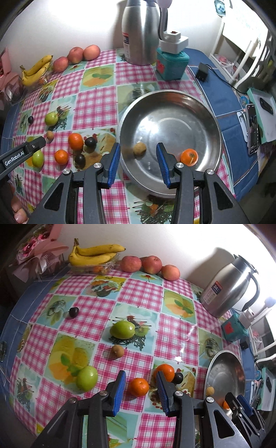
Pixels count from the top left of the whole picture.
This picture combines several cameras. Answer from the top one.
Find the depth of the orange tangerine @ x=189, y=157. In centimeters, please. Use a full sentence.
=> From the lens, the orange tangerine @ x=189, y=157 is about 17.2 centimeters away.
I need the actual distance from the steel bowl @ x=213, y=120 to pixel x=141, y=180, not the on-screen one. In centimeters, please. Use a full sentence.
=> Going straight from the steel bowl @ x=213, y=120 to pixel x=141, y=180 covers 20.7 centimeters.
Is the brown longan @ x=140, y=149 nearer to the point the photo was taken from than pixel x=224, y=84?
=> Yes.
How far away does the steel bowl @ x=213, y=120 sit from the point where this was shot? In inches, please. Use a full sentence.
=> Along the camera's viewing axis, the steel bowl @ x=213, y=120 is 8.0 inches out.
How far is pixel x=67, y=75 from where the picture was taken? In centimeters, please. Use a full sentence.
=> Pixel x=67, y=75 has a depth from the camera of 33.0 centimeters.
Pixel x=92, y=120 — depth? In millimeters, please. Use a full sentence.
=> Pixel x=92, y=120 has a depth from the camera of 244 millimeters.
